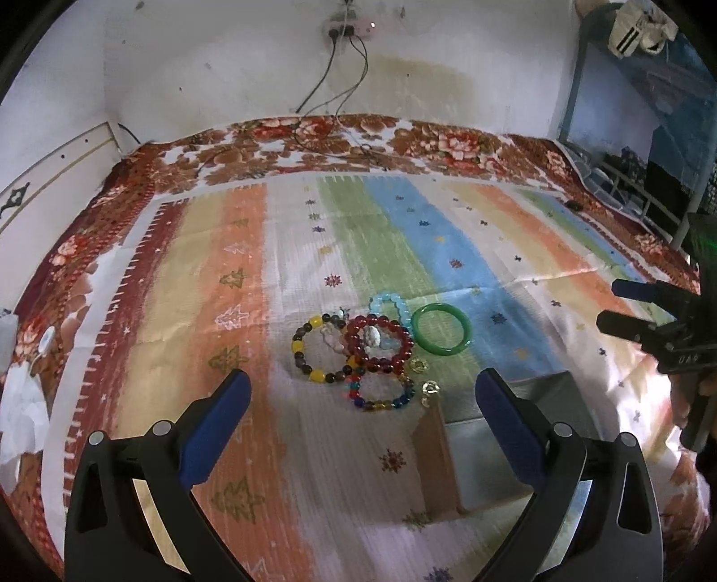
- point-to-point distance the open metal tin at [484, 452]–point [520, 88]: 1436 mm.
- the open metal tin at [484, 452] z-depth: 202 mm.
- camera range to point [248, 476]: 170 mm.
